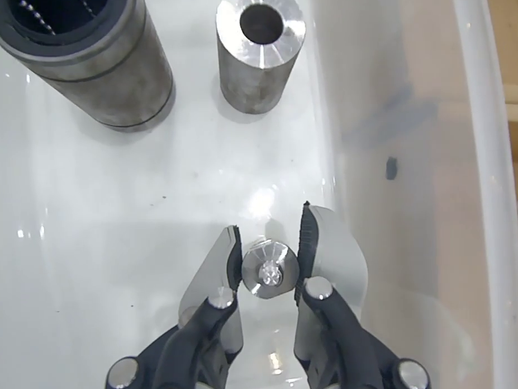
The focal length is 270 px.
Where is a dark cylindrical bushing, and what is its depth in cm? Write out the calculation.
Pixel: (66, 9)
Endpoints: (20, 61), (147, 12)
Apparent span = sqrt((147 - 20)**2 + (61 - 12)**2) = 136 px
Physical span ~ 4.5 cm
Distance from the camera = focal length * physical span / apparent span = 270 * 4.5 / 136 = 8.9 cm
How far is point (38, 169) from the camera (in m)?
0.143
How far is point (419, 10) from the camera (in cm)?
8.8
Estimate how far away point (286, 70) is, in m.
0.122
